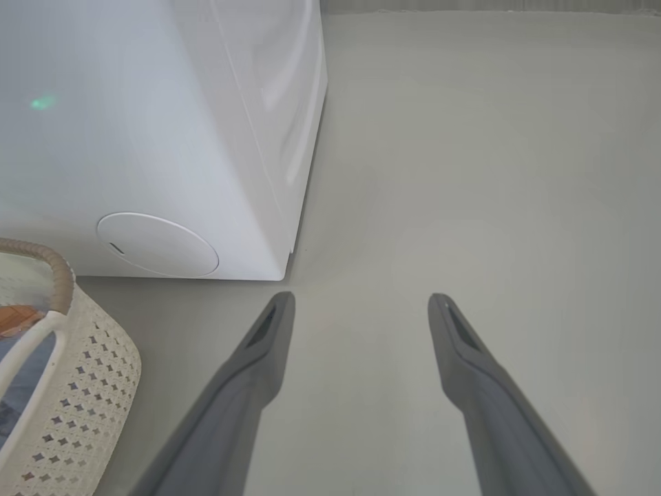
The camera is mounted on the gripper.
A straight line from the point at column 339, row 49 to the washing machine at column 116, row 103 would be 22 in long.
The distance between the lens and the point at column 298, row 74 is 15 in.
The point at column 270, row 137 sits 11 in from the camera.
Looking at the point at column 332, row 227 and the washing machine at column 116, row 103, the camera sits closer to the washing machine at column 116, row 103.
A string stretched from the point at column 332, row 227 to the point at column 270, row 24 would measure 8 in.
Looking through the camera, the point at column 202, row 111 is about 7 in away.
